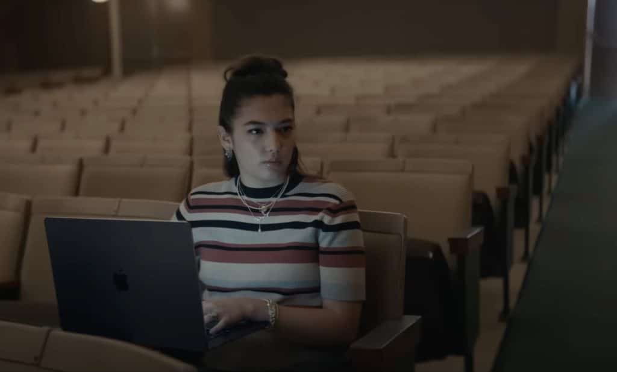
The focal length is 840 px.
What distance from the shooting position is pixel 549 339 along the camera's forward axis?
10.7 feet

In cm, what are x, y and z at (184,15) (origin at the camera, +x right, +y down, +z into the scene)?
(-263, -362, 1795)

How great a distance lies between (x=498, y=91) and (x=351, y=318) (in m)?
6.32

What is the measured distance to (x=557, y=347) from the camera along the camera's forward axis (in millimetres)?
3170

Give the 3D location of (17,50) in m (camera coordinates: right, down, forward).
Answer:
(-4.09, -1.90, 11.84)

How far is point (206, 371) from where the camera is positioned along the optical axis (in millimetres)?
1554

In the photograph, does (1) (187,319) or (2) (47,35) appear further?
(2) (47,35)

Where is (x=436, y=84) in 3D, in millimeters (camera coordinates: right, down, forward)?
(1559, -1240, 10273)

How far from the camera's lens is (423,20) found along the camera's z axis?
61.8ft

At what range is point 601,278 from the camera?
158 inches

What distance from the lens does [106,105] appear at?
24.8 ft

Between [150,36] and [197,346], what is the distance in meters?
13.8

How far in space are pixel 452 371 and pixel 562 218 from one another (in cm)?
277

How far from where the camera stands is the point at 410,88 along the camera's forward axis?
9.34 m

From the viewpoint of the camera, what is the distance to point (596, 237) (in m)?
4.80

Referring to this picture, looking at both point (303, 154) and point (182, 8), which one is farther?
point (182, 8)

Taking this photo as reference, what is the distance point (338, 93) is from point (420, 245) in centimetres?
687

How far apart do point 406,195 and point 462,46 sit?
16.2m

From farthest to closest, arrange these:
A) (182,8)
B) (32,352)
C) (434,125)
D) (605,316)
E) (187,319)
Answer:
(182,8), (434,125), (605,316), (187,319), (32,352)

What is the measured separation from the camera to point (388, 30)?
63.0ft

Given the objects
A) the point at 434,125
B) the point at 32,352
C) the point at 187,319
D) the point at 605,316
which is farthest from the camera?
the point at 434,125

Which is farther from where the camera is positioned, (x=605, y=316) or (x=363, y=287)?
(x=605, y=316)

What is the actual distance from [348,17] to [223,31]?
9.73 ft
